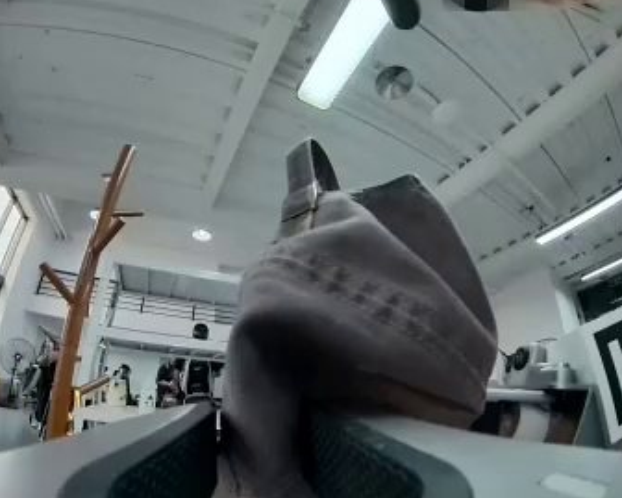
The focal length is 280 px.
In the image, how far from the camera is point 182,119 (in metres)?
1.771

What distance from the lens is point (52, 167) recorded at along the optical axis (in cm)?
172.5

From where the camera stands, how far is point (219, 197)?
8.156 feet

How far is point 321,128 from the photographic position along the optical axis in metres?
1.994

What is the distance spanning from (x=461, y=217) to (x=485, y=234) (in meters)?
0.704

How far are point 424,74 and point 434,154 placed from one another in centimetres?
75.8

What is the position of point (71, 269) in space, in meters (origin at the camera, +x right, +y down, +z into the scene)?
(-5.866, 0.446, 5.364)

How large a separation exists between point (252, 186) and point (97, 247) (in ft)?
6.946

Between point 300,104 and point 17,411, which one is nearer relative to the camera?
point 300,104

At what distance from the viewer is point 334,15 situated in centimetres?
124.9

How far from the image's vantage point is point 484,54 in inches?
59.48

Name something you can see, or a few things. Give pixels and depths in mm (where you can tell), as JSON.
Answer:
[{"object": "coat rack", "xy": [69, 332], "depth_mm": 361}, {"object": "cap", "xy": [363, 311]}]

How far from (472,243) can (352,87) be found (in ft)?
9.523

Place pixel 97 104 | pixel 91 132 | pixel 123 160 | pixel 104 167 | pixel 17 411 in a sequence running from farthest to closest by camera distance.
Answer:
1. pixel 17 411
2. pixel 104 167
3. pixel 91 132
4. pixel 97 104
5. pixel 123 160

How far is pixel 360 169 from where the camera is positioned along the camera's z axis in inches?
94.77

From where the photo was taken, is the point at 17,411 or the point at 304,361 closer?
the point at 304,361

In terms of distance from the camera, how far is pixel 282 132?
199.5 centimetres

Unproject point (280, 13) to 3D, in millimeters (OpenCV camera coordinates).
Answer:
(-100, -1108, 1107)
